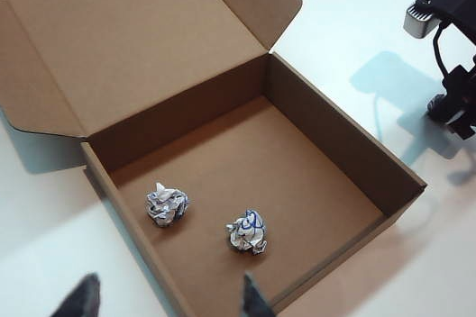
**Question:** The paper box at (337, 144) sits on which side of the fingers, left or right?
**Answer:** My answer: right.

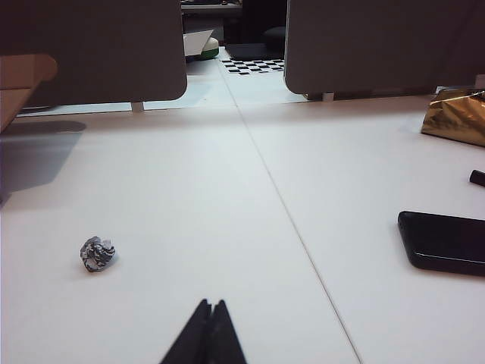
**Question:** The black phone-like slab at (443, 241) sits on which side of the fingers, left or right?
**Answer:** My answer: right.

